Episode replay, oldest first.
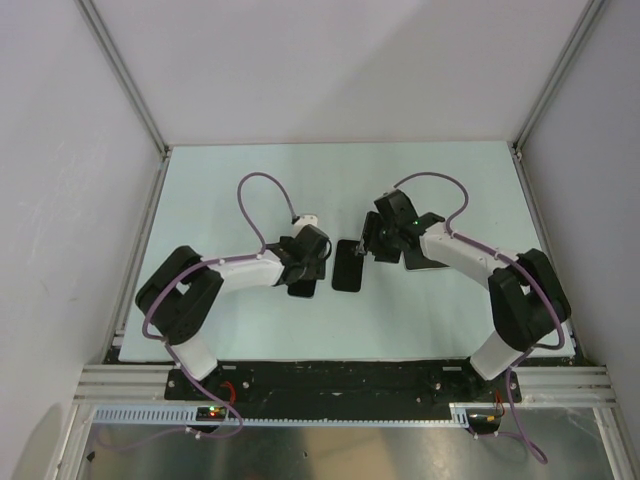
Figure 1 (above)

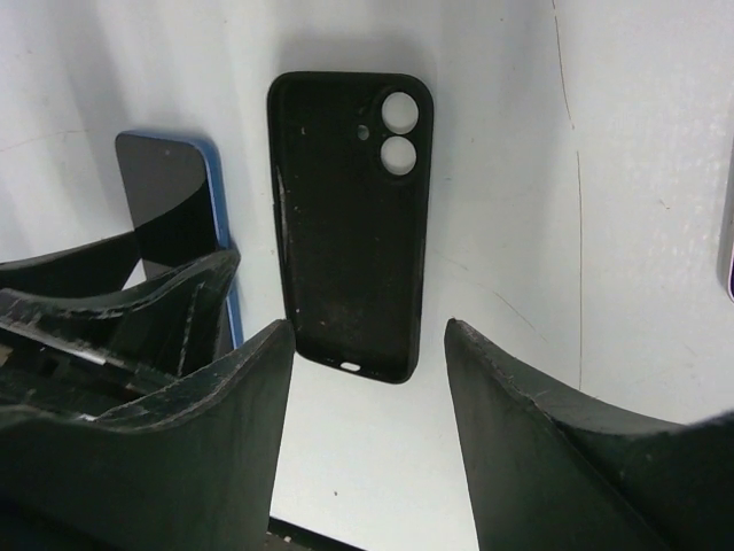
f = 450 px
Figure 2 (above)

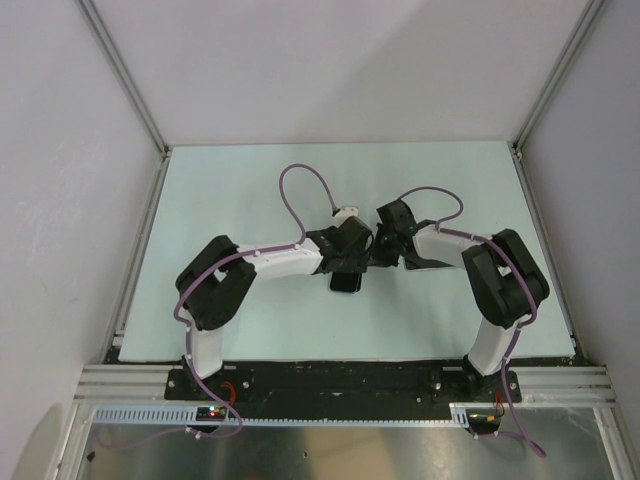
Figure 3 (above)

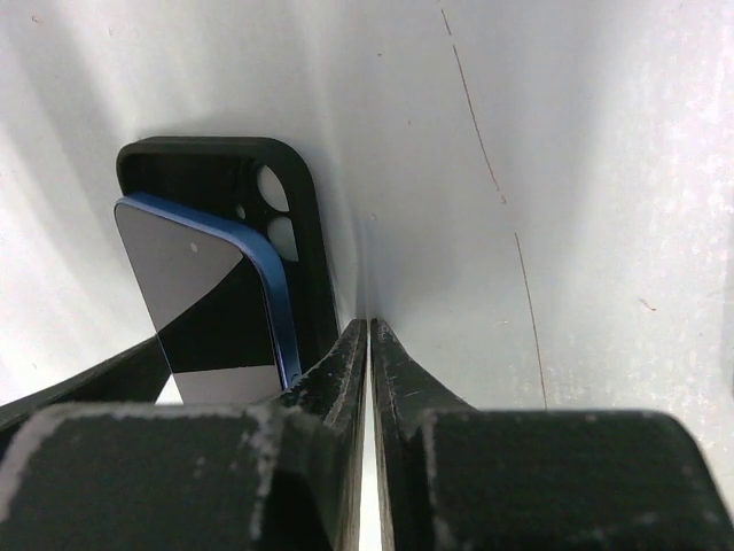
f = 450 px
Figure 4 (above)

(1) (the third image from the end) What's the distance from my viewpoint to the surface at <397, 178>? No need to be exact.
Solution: around 20 centimetres
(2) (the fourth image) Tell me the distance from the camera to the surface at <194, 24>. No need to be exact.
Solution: around 13 centimetres
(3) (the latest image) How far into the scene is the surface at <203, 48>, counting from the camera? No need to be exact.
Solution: around 13 centimetres
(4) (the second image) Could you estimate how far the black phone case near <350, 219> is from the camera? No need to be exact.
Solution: around 22 centimetres
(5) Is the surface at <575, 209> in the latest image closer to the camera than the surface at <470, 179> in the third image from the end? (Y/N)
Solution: Y
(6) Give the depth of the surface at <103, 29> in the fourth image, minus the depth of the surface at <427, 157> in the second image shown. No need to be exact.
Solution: -4 centimetres
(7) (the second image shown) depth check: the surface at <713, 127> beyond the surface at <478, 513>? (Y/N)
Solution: Y
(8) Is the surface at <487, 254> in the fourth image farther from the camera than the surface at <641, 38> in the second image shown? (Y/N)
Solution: N
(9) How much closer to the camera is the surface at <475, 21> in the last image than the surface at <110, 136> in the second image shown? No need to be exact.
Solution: 18 centimetres
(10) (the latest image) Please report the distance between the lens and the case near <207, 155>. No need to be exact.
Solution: around 14 centimetres
